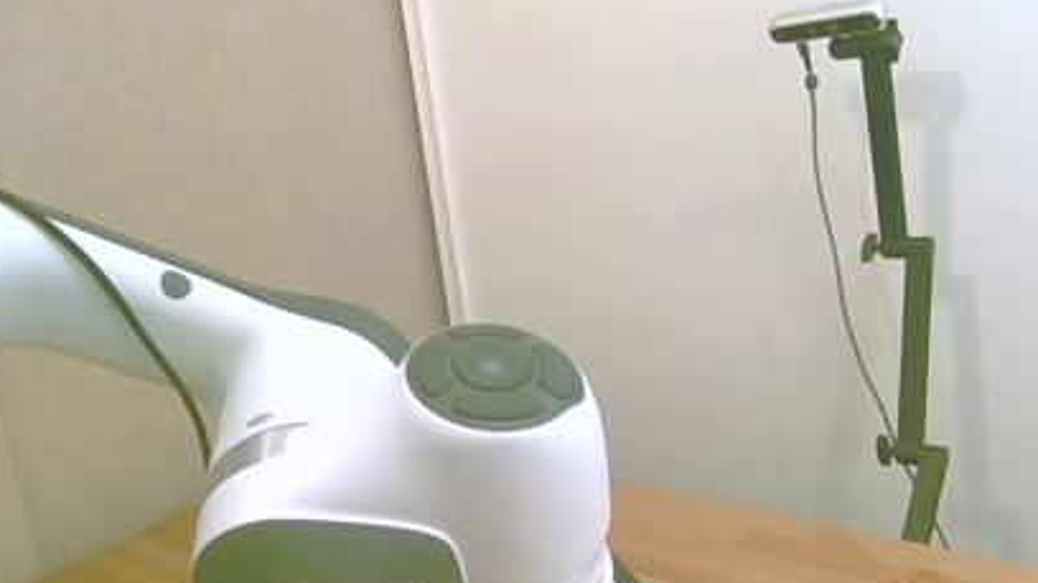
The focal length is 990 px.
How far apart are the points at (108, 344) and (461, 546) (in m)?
0.189
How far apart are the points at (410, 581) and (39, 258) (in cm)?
20.0
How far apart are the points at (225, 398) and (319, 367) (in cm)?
5.5
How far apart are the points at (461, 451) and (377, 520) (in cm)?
4.5
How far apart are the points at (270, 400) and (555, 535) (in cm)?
13.9
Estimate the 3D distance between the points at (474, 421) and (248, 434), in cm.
11.5
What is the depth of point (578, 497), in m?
0.398
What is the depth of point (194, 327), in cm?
45.8
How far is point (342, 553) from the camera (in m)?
0.380
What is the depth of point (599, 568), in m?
0.443
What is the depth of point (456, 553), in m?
0.395
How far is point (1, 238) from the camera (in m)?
0.389
